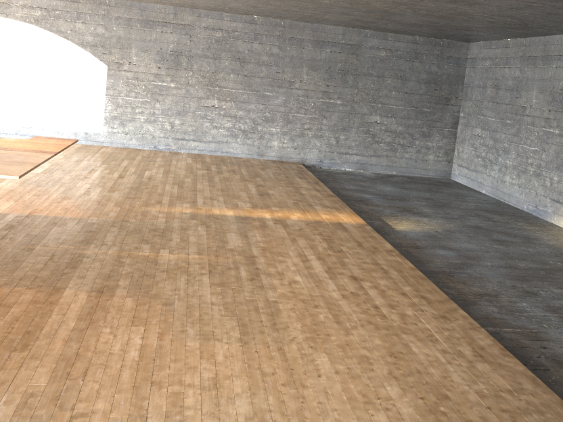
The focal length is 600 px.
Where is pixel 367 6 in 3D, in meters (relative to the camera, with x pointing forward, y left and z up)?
(7.35, -1.10, 2.59)

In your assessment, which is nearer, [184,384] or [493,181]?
[184,384]

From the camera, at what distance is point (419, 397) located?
10.1 ft

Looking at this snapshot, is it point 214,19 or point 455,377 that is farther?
point 214,19

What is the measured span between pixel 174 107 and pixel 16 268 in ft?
21.4

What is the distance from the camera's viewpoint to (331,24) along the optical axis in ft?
33.1

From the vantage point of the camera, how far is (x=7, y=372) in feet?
9.60

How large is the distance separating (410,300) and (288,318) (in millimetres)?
1047

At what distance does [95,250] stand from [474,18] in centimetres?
548

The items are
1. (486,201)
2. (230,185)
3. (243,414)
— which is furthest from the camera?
(486,201)

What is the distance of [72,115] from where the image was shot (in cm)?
1046

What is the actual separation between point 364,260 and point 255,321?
178 centimetres

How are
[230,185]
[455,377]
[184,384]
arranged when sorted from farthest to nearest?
[230,185], [455,377], [184,384]

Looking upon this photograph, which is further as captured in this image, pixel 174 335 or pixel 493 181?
pixel 493 181

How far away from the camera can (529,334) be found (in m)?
4.26

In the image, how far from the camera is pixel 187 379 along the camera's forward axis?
3.04m

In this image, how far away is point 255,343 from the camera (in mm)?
3494

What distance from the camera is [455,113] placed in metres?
11.1

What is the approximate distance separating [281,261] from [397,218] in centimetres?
285

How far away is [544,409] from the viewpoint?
3.11m

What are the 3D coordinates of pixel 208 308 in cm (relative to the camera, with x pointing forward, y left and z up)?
(392, 47, -62)

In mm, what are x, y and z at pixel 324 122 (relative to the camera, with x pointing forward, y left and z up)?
(10804, -785, 1623)

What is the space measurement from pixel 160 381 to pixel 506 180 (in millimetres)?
7772
